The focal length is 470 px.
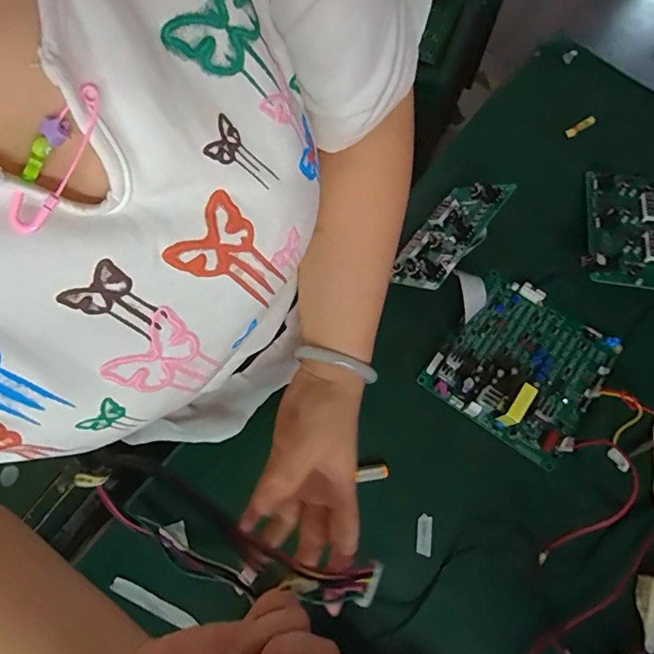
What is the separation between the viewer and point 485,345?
0.577 metres

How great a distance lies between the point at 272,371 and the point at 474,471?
27.2 centimetres

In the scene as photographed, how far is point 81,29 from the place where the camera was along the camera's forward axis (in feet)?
0.522

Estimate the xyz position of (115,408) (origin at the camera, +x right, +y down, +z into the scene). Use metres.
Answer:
(-0.105, 0.040, 0.233)

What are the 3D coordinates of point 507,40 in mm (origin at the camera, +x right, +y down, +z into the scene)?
(762, -1211, 2044)

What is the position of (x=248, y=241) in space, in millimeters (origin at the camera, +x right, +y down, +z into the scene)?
(-38, -42, 232)

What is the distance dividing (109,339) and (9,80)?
108 mm

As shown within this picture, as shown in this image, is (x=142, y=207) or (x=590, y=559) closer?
(x=142, y=207)

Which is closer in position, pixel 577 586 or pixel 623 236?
pixel 577 586

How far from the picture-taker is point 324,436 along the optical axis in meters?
0.320

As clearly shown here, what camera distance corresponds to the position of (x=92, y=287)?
0.671 ft

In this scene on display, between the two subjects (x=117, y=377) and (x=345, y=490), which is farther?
(x=345, y=490)

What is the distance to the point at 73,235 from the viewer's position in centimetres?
18.8

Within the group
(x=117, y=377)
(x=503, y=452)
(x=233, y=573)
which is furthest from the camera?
(x=503, y=452)

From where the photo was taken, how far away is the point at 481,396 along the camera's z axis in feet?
1.736

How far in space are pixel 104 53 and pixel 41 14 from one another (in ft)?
0.067

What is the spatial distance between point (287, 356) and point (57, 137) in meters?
0.306

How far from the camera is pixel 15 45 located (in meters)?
0.151

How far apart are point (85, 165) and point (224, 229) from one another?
6.1 cm

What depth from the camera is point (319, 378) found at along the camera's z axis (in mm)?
348

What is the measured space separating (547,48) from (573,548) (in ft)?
2.241

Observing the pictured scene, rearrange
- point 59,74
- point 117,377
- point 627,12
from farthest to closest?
1. point 627,12
2. point 117,377
3. point 59,74

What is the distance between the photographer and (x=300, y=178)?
9.51 inches
